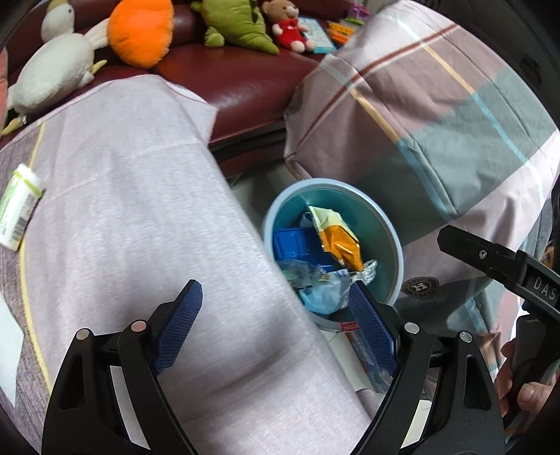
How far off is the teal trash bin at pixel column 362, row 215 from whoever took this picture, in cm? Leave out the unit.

35.7

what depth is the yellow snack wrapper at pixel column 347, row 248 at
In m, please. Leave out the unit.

0.344

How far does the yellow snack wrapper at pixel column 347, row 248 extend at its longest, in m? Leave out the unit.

0.138

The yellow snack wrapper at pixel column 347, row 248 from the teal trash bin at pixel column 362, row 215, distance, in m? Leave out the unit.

0.067

